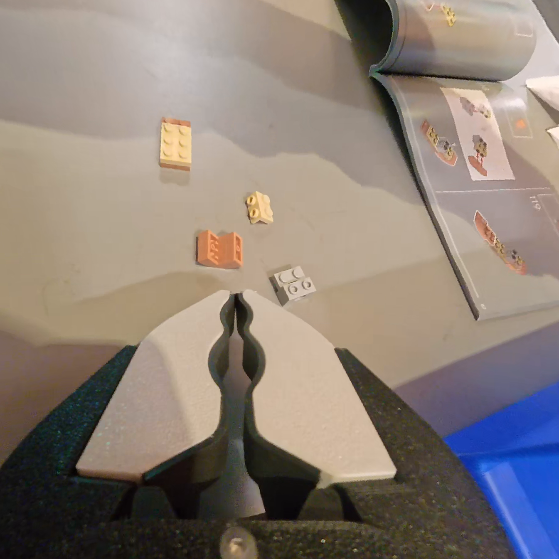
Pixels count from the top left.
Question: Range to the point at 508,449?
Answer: 11.7 cm.

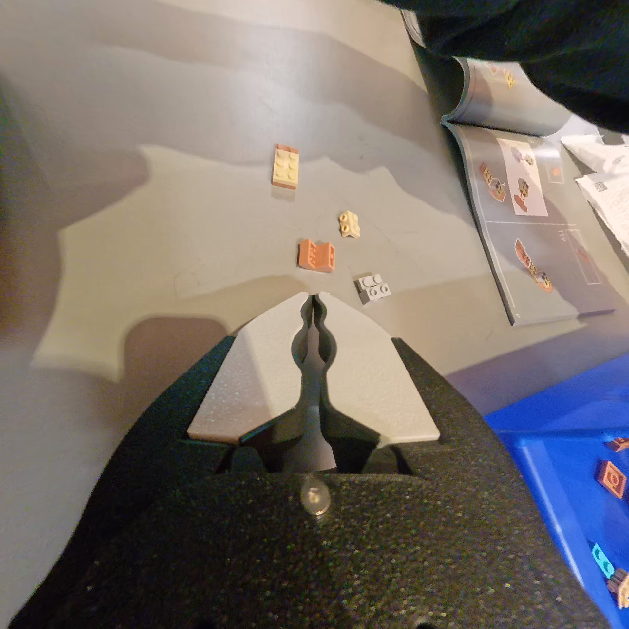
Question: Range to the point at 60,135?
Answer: 14.6 cm.

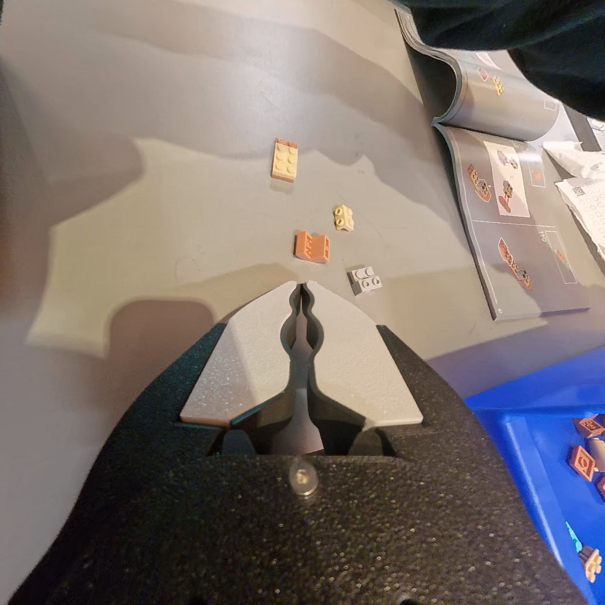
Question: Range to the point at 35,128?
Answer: 13.8 cm.

